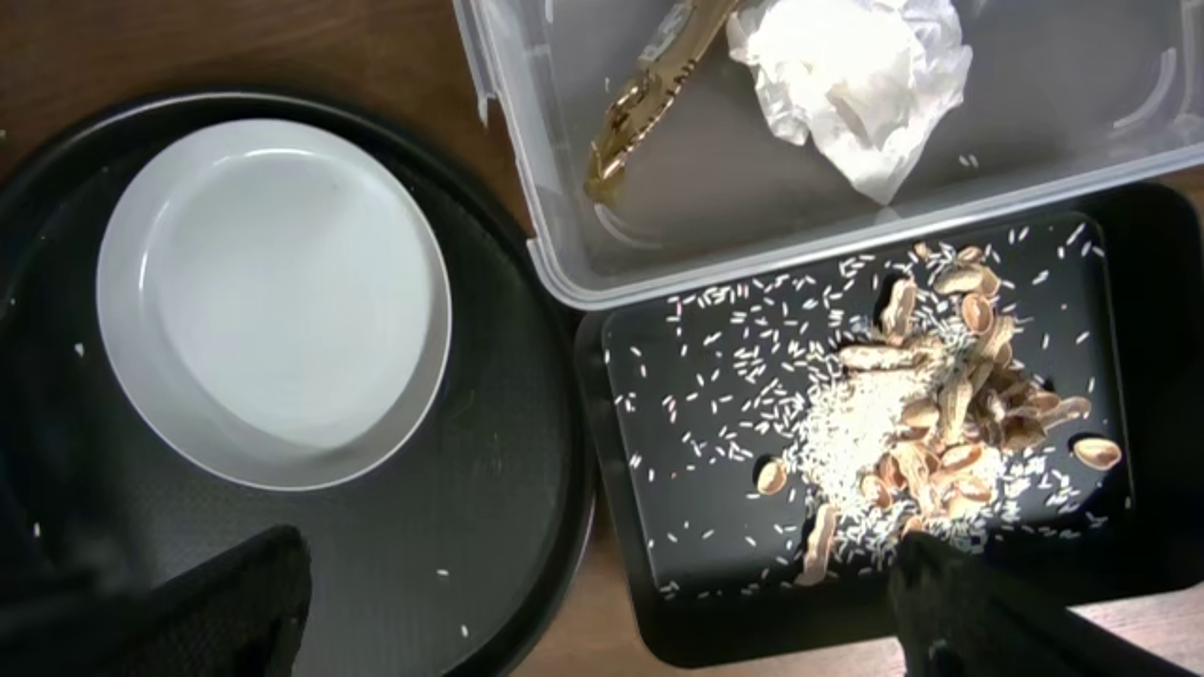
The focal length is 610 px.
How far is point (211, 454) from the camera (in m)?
0.322
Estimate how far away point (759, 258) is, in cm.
21.0
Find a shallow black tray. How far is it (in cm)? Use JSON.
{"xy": [755, 602], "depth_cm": 32.8}
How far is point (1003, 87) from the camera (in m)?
0.289
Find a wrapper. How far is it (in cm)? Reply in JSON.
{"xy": [648, 94], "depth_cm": 27.2}
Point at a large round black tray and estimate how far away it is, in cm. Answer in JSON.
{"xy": [527, 508], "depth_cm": 33.1}
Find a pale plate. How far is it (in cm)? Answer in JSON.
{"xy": [283, 299], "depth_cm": 32.4}
